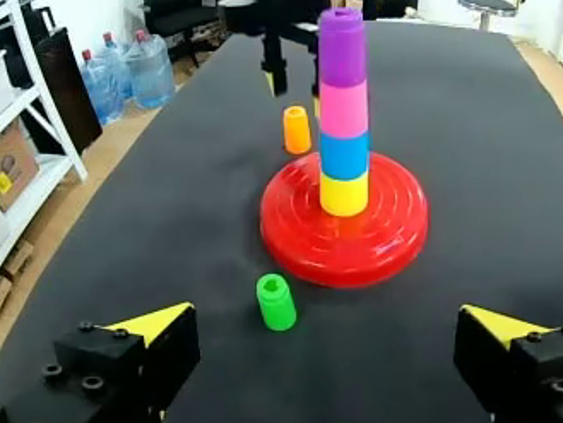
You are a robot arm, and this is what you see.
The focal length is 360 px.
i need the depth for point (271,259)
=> About 350 millimeters
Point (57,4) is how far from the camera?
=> About 1598 millimeters
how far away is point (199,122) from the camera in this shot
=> About 538 millimeters
